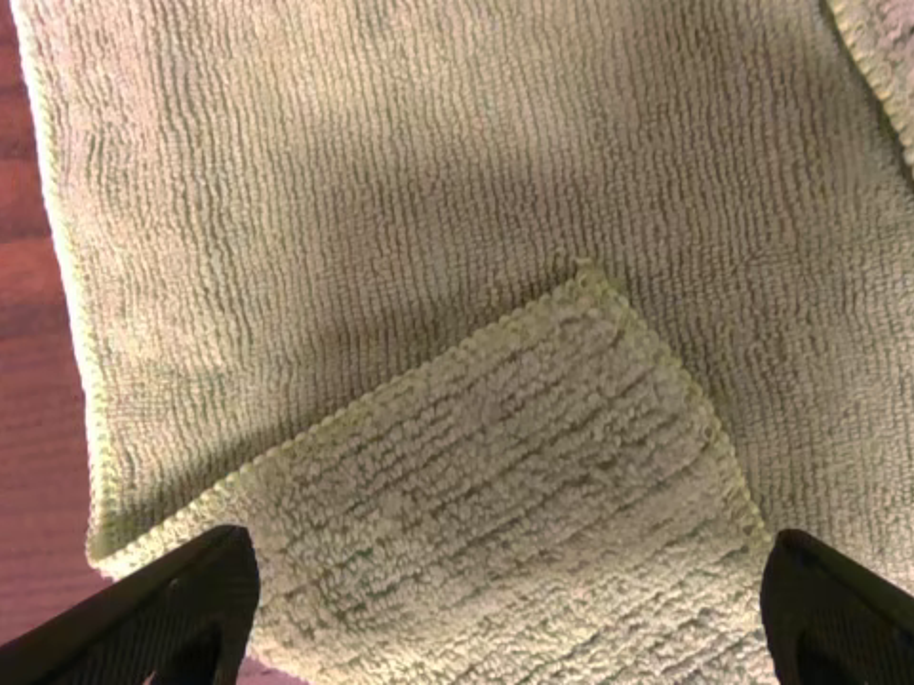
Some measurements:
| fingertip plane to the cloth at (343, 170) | 5.0 cm |
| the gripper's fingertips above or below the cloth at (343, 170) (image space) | below |
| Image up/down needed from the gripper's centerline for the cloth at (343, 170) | up |
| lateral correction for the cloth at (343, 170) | left 3.0 cm |
